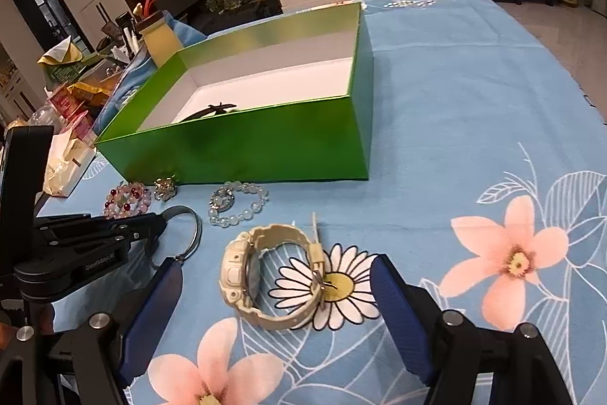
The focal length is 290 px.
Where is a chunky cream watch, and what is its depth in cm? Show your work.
Location: (241, 267)
Edges: (219, 283), (324, 272)
Size in pixels = √((324 - 219)² + (283 - 272)²) = 106 px
Physical size ≈ 5.8 cm
Distance = focal length × physical size / size in pixels = 290 × 5.8 / 106 = 15.9 cm
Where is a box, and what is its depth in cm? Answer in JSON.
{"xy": [294, 75], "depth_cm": 35.2}
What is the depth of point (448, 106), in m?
0.23
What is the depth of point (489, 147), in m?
0.19
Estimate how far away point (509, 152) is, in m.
0.18
